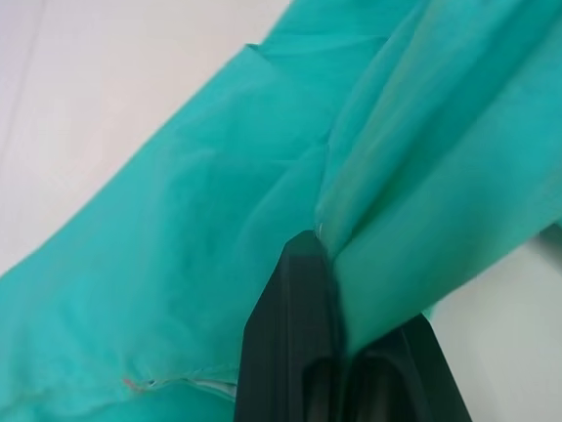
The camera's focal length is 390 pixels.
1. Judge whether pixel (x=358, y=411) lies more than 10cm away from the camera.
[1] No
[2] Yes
1
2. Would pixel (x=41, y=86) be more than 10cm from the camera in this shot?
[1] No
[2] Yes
2
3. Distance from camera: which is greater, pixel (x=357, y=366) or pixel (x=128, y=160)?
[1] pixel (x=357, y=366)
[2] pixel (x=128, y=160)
2
